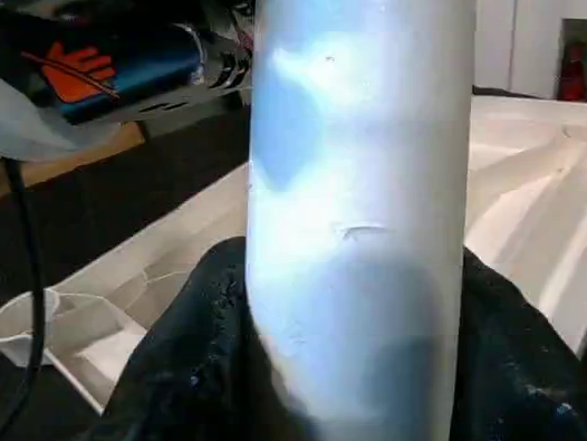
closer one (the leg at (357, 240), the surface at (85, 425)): The leg at (357, 240)
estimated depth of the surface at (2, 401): 326mm
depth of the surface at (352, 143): 73mm
